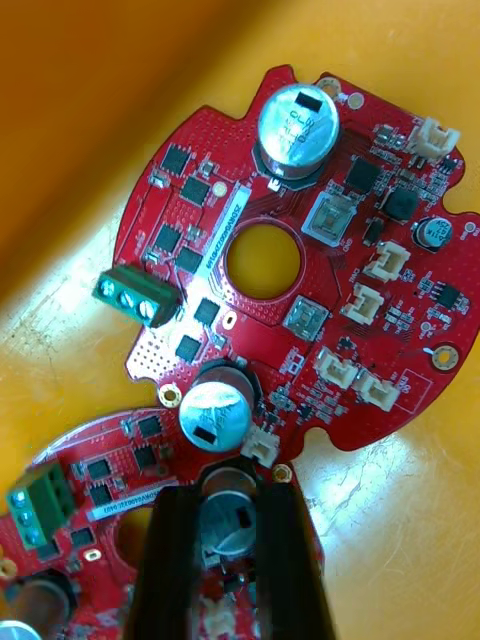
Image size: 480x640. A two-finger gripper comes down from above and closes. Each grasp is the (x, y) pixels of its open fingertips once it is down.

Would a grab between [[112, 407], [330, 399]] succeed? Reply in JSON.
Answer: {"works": true}

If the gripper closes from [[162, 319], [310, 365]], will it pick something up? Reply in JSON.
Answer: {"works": false, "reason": "slips"}

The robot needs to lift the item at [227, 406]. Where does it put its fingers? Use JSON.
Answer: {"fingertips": [[150, 393], [289, 408]]}

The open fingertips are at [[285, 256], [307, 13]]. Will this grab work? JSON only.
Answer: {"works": true}

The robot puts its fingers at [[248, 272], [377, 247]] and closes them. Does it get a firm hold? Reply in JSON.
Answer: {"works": false, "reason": "misses"}

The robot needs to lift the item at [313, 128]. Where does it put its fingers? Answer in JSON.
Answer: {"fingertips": [[221, 99], [362, 177]]}

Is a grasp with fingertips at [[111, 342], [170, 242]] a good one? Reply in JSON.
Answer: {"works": true}

